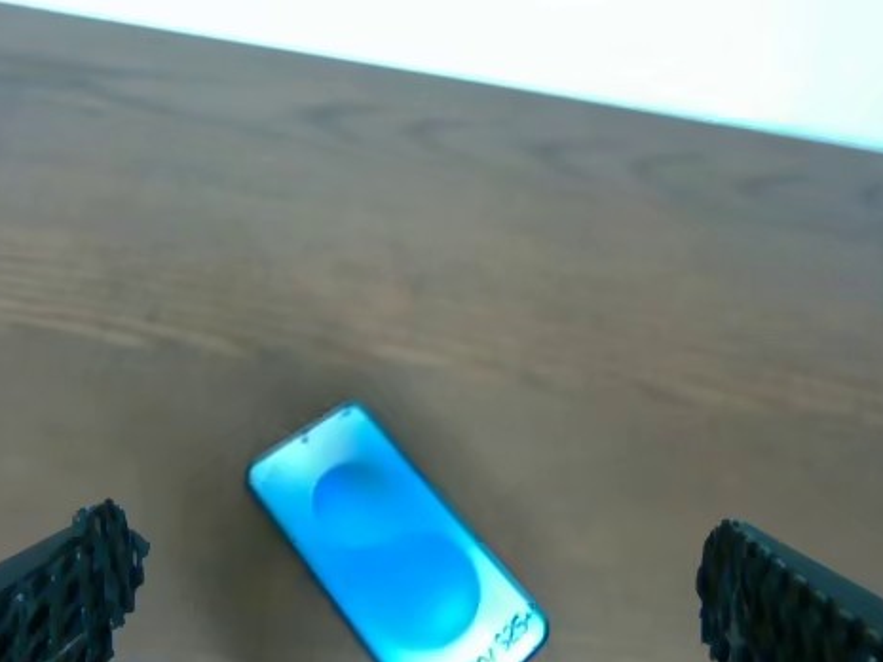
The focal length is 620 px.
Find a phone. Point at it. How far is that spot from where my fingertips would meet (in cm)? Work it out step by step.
Where the fingertips would meet: pixel (413, 556), depth ≈ 9.5 cm
Phone: pixel (449, 623), depth ≈ 28.6 cm
Ahead = object depth − fingertip depth = 28.6 − 9.5 = 19.1 cm
Right of the fingertips ≈ 1.5 cm
Down from the fingertips ≈ 9.9 cm
Distance = √(ahead² + right² + down²) = √(19.1² + 1.5² + 9.9²) = 21.6 cm
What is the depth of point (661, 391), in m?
0.402
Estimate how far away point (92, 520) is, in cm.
9.1
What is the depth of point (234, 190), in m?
0.445
